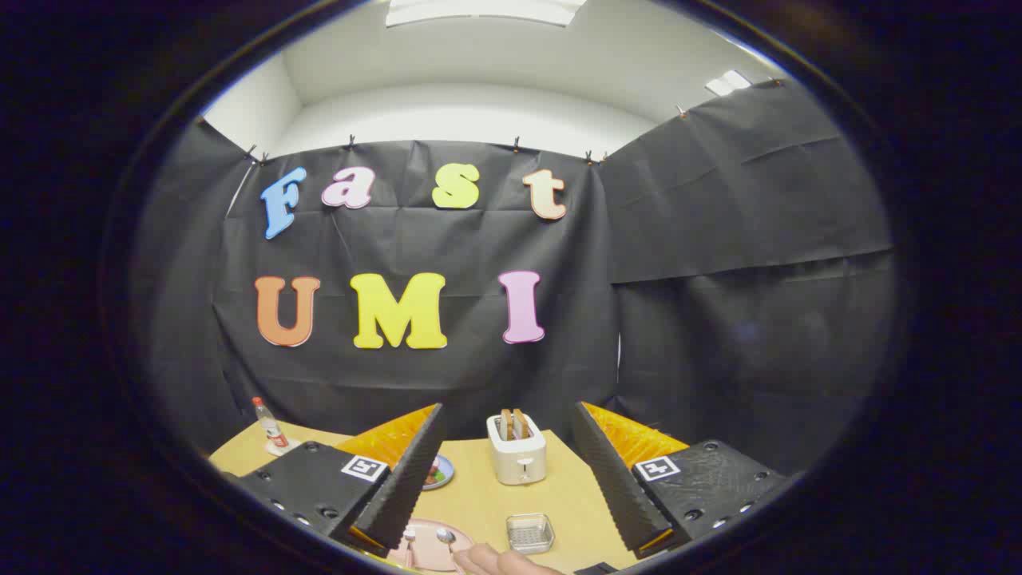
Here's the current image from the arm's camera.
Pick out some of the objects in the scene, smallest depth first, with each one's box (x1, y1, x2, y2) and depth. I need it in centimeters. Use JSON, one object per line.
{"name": "white toaster", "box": [486, 414, 546, 485], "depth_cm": 45.1}
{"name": "pink letter", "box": [321, 167, 374, 209], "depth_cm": 80.3}
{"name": "yellow letter", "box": [351, 273, 447, 349], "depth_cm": 85.8}
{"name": "yellow letter", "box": [432, 163, 480, 208], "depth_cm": 96.8}
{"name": "pink letter", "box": [498, 271, 545, 344], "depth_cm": 98.4}
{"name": "yellow letter", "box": [523, 169, 567, 220], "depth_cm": 107.5}

